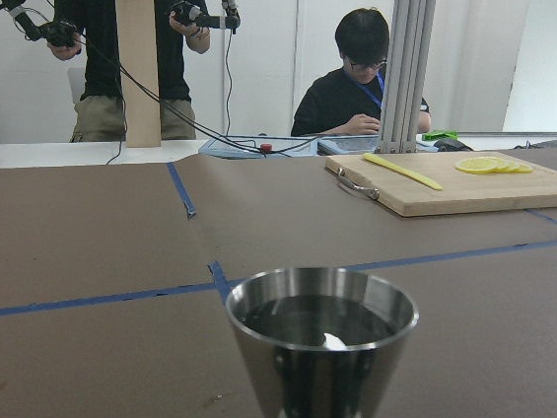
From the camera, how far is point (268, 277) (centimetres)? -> Approximately 18.5 cm.
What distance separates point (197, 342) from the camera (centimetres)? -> Approximately 29.2 cm.
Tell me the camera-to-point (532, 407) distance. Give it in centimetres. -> Approximately 24.8 cm.
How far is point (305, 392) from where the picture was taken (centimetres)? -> Approximately 14.6 cm.
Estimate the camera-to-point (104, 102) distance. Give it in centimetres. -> Approximately 152.8 cm.
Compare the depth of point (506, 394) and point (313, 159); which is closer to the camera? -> Point (506, 394).
